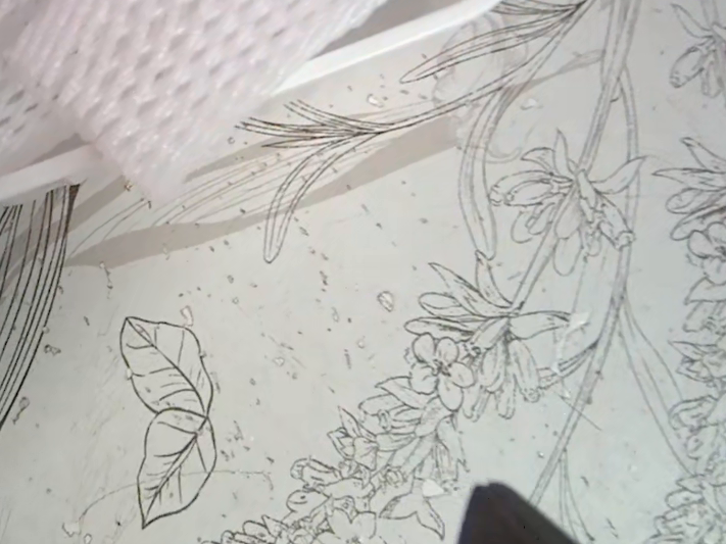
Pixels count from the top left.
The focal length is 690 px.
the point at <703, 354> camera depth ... 28.3 centimetres.
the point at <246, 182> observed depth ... 26.1 centimetres.
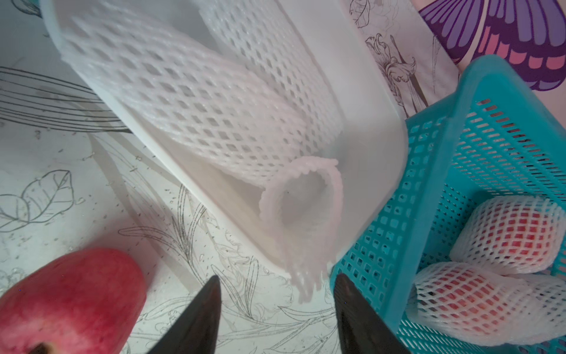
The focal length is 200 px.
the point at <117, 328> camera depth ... 12.0 centimetres.
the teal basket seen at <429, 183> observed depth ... 13.2 centimetres.
